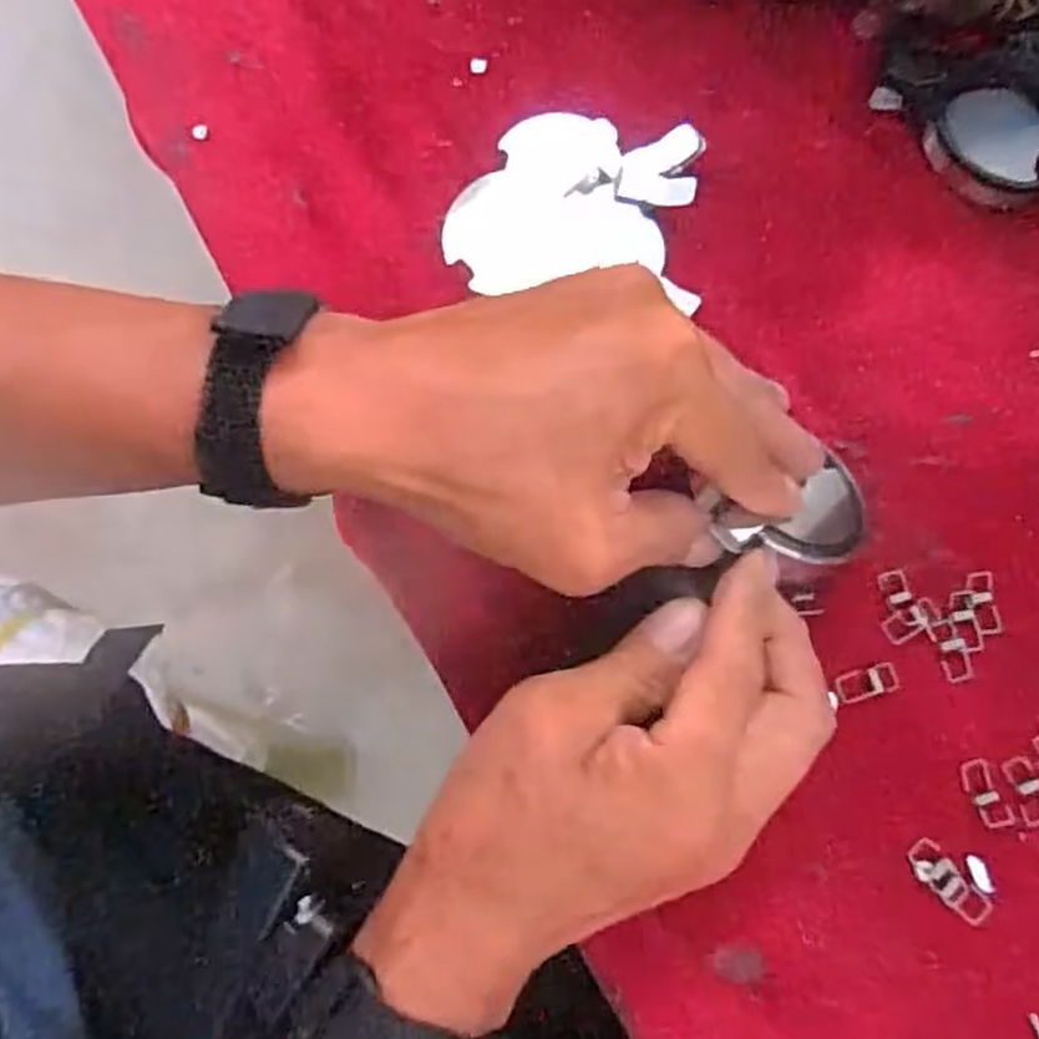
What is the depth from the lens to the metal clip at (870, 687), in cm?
34.1
